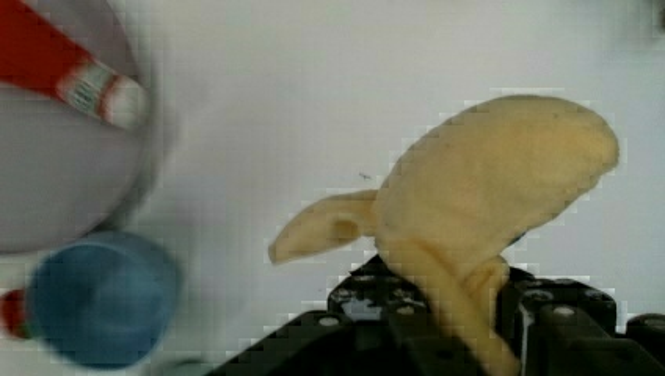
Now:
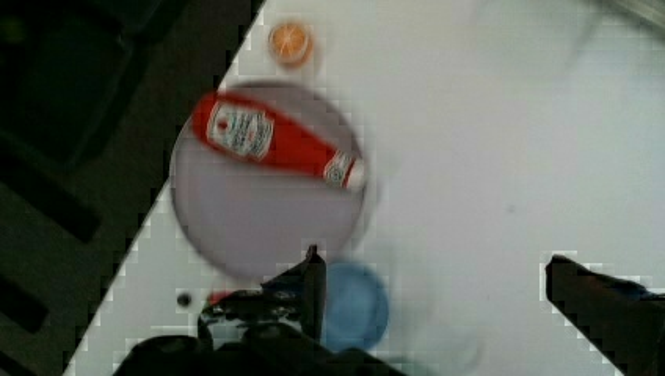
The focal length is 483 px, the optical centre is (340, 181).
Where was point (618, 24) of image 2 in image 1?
out of view
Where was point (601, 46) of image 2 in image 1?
out of view
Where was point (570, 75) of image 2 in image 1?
out of view
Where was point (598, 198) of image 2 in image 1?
out of view
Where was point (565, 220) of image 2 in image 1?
out of view
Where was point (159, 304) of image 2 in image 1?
out of view
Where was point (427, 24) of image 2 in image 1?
out of view
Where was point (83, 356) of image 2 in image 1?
out of view
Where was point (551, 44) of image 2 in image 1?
out of view
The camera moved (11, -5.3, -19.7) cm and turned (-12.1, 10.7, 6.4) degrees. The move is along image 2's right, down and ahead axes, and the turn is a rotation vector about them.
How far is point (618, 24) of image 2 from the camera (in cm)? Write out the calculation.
Same point in image 1: out of view, so can't triangulate
Depth: about 58.3 cm
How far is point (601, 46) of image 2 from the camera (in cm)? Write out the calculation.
Same point in image 1: out of view, so can't triangulate
Depth: about 58.3 cm
